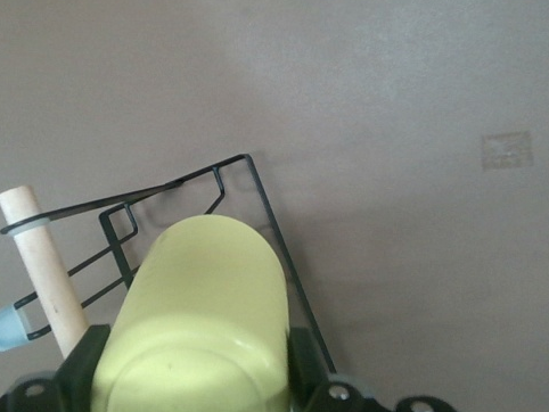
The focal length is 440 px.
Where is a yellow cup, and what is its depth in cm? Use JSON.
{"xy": [195, 335], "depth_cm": 11.8}
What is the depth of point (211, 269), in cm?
14.9
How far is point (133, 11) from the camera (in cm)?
34.6
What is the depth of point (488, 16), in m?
0.286
